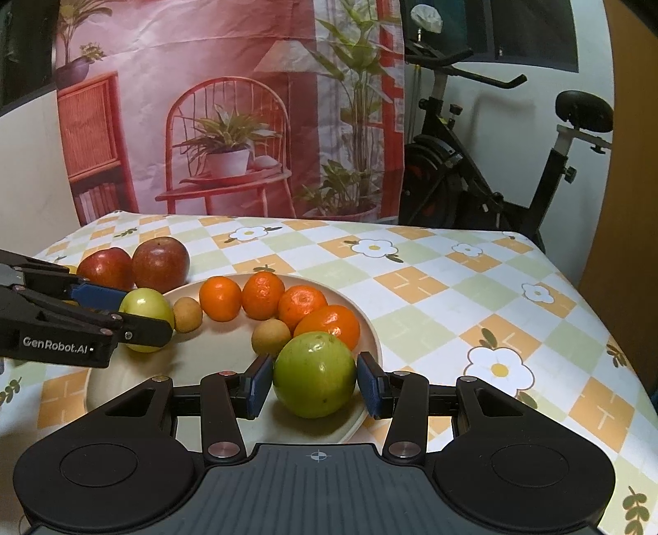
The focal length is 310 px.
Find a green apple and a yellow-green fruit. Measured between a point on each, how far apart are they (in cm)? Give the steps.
Green apple: pixel (142, 301), depth ≈ 18.9 cm
Yellow-green fruit: pixel (270, 335), depth ≈ 19.4 cm
Gap across the image ≈ 9.3 cm
Depth gap = 19.4 − 18.9 = 0.5 cm
Distance = √(gap across the image² + depth gap²) = √(9.3² + 0.5²) = 9.3 cm
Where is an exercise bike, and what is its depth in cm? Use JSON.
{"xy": [446, 192], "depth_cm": 112.5}
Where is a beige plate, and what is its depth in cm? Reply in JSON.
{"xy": [216, 348], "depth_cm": 21.8}
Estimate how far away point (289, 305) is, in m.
0.22
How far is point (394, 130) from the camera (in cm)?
109.0
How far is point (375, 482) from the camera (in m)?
0.05
